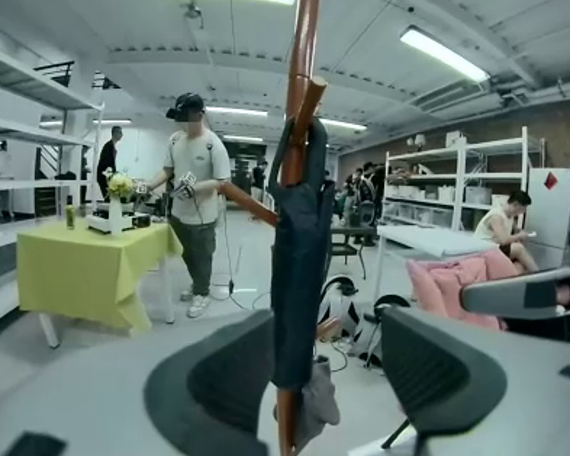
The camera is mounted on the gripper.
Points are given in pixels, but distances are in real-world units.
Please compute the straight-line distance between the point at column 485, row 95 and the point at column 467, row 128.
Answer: The distance is about 0.88 m.
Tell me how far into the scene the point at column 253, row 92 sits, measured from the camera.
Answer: I'd say 3.70 m.
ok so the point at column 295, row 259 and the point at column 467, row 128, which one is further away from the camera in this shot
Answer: The point at column 467, row 128, I'd say.
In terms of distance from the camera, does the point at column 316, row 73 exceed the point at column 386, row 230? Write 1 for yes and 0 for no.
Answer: 1
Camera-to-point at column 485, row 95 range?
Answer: I'd estimate 1.91 m.
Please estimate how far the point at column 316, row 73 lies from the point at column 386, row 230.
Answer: About 2.50 m apart.
